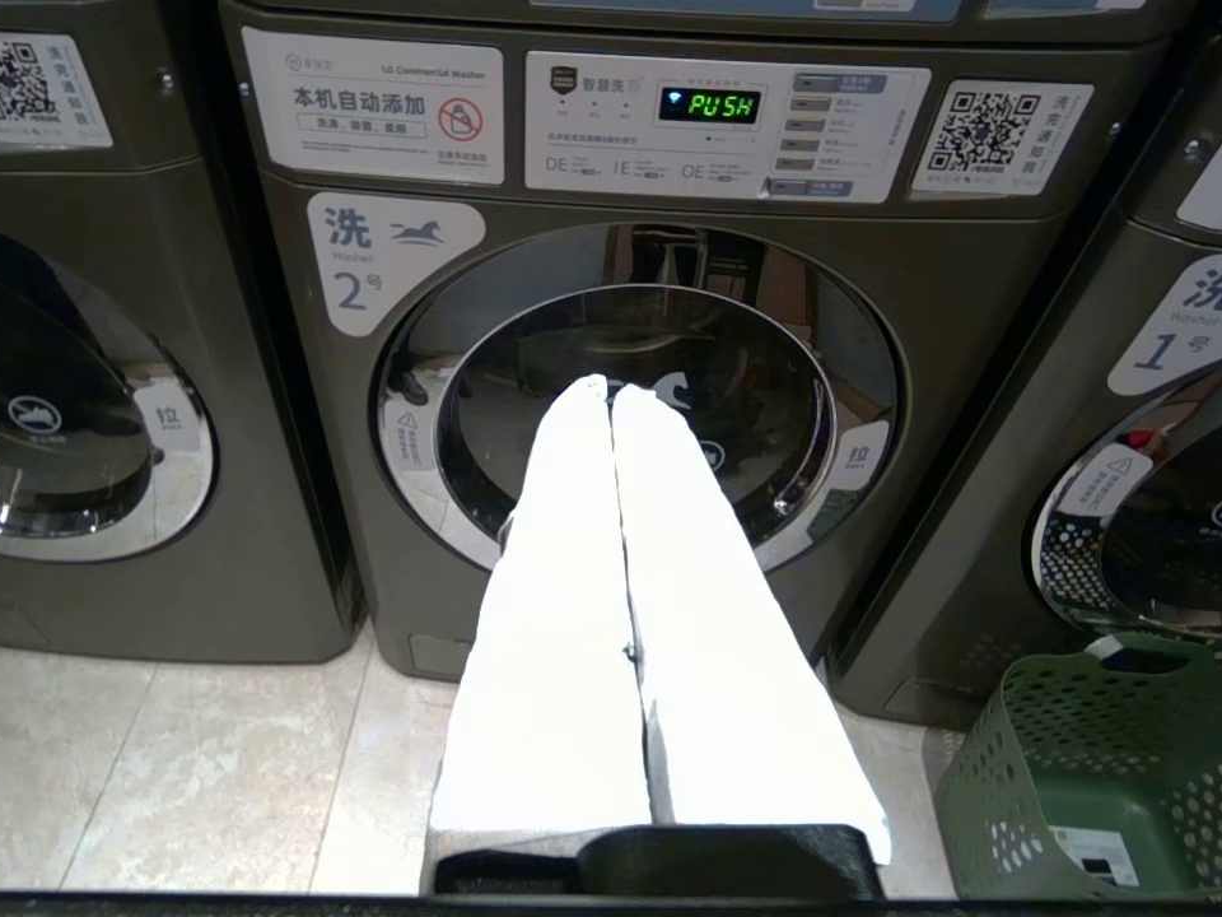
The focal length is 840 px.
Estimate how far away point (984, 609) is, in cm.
102.7
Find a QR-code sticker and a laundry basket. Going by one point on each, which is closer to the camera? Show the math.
QR-code sticker: pixel (1004, 125), depth ≈ 60.2 cm
Laundry basket: pixel (1146, 781), depth ≈ 119.0 cm
Comparison: 60.2 < 119.0
Answer: QR-code sticker
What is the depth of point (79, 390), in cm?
89.0
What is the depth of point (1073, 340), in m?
0.747
